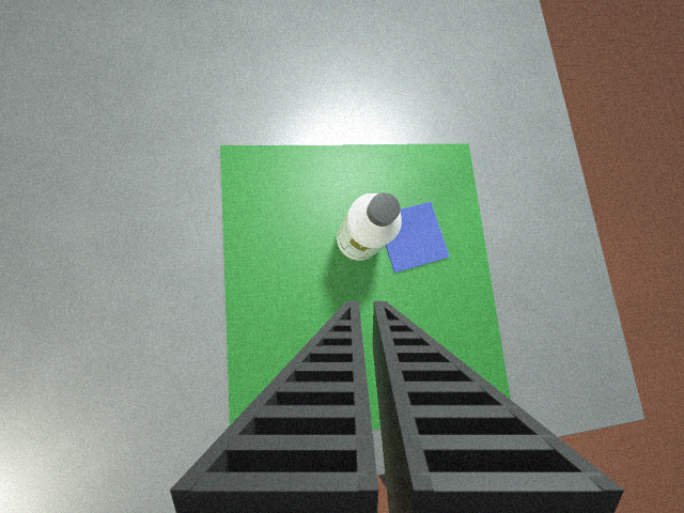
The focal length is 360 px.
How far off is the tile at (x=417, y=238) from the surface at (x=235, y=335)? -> I'd say 10.0 inches.
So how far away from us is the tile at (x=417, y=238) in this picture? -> Approximately 18.4 inches.
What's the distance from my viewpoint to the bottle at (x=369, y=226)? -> Maybe 13.9 inches.
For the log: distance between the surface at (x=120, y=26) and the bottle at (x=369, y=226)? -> Somewhere around 16.8 inches.
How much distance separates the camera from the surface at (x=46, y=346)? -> The depth is 15.2 inches.
